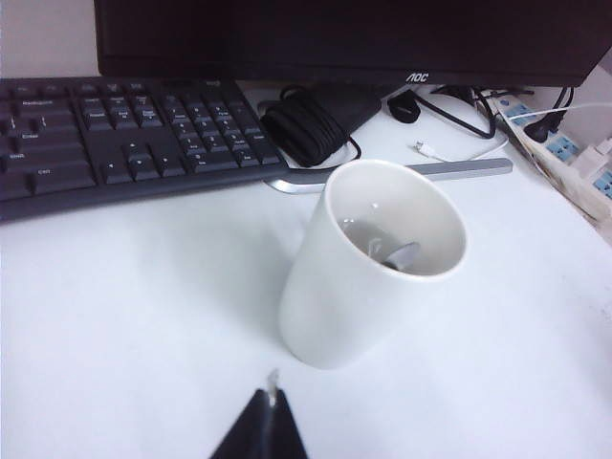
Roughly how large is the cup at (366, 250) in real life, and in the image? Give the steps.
Actual span ≈ 13.8 cm
Edge pixels: (283, 337), (431, 184)
Span in pixels = √((431 − 283)² + (337 − 184)²) = 213 px
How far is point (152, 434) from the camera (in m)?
0.24
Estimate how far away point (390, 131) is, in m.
0.51
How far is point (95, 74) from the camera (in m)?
0.40
